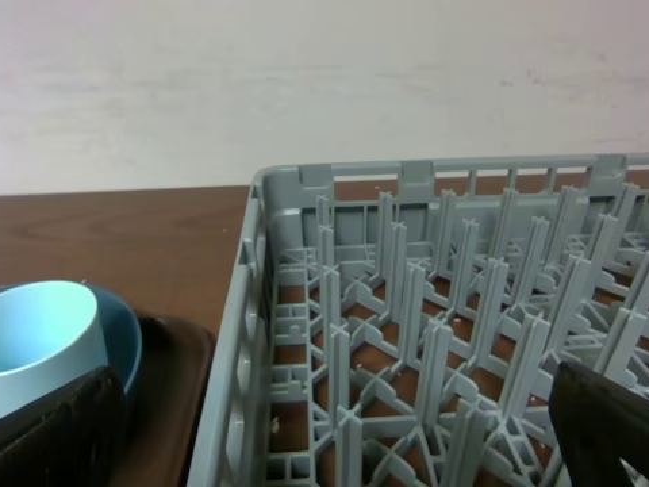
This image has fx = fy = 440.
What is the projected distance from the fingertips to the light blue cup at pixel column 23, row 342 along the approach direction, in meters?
around 0.145m
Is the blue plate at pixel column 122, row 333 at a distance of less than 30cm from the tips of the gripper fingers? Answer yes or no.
yes
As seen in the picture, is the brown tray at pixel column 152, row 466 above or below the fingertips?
below
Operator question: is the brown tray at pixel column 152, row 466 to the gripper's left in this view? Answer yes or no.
yes
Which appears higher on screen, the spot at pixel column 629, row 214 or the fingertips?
the spot at pixel column 629, row 214
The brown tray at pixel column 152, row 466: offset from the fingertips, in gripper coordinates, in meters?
left: 0.104m, then down: 0.156m, then forward: 0.106m
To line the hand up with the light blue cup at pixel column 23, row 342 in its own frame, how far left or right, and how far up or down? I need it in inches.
left: 7.4in, then down: 3.8in
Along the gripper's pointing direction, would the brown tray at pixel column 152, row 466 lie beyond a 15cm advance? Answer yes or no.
no
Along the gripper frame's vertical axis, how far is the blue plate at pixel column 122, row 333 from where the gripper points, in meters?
down: 0.111m
